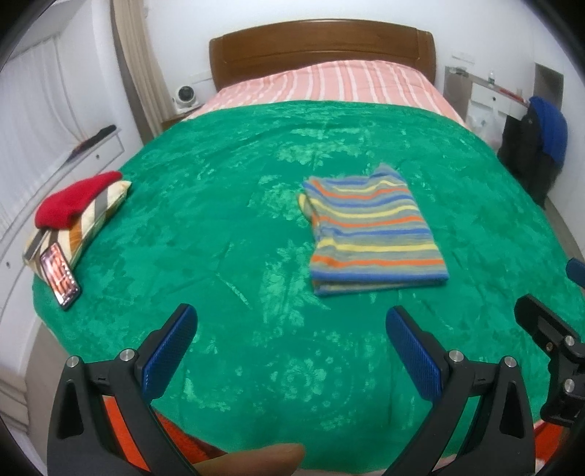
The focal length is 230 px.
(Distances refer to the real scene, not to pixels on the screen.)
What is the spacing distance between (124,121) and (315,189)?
2.157 m

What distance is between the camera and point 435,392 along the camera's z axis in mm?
54

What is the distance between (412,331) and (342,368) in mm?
167

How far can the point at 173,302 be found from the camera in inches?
11.43

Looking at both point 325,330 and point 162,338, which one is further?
point 325,330

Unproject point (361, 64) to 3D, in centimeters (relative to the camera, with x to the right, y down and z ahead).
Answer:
(46.7, -119.8, 112.7)

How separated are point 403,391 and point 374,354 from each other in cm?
5.9

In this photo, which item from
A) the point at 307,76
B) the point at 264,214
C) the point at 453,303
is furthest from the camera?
the point at 307,76

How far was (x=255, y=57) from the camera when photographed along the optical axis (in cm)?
133.2

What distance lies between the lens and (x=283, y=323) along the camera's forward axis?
262 mm

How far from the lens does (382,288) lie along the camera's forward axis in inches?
10.77

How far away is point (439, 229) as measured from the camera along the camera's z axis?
33.4 cm

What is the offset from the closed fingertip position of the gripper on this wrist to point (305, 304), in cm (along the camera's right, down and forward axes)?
(1.8, 4.2, 14.6)

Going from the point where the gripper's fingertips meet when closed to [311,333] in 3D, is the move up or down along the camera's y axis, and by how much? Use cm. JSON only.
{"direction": "down", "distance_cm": 7.1}

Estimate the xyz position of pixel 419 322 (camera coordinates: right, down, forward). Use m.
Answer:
(0.159, 0.099, 0.236)

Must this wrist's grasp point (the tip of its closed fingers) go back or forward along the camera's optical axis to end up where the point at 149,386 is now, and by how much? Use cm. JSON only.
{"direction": "back", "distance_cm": 7.5}

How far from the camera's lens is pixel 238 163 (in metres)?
0.546

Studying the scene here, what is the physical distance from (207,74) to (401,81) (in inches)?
64.23

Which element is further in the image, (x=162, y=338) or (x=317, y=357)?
(x=317, y=357)

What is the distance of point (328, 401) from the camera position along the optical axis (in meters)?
0.193

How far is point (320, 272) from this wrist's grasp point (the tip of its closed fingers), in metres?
0.148

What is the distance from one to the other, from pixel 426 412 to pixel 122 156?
238.6cm

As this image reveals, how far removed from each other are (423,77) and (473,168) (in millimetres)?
1227

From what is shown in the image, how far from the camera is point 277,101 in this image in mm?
1053

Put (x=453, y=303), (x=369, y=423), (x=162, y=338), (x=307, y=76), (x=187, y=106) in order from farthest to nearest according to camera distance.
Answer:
(x=187, y=106), (x=307, y=76), (x=453, y=303), (x=369, y=423), (x=162, y=338)

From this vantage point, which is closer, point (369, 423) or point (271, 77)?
point (369, 423)

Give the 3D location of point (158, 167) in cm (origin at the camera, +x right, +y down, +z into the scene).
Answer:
(-43.7, -24.9, 62.3)
